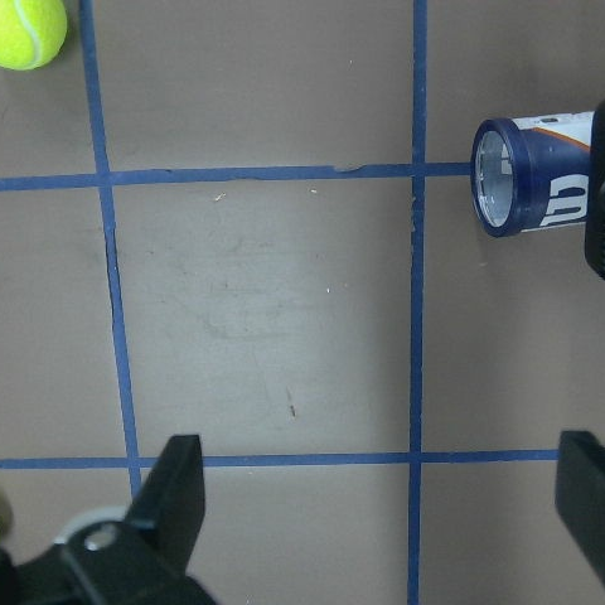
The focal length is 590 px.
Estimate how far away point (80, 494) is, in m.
0.509
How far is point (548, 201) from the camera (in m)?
0.374
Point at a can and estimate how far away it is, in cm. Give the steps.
Location: (530, 179)
Opposite edges: (529, 117), (538, 228)
Span in the image = √((538 - 529)² + (228 - 117)²) = 111 px
Real span ≈ 7.1 cm
Distance from the camera = focal length · real span / span in the image = 590 · 7.1 / 111 = 37.7 cm
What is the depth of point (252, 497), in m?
0.508
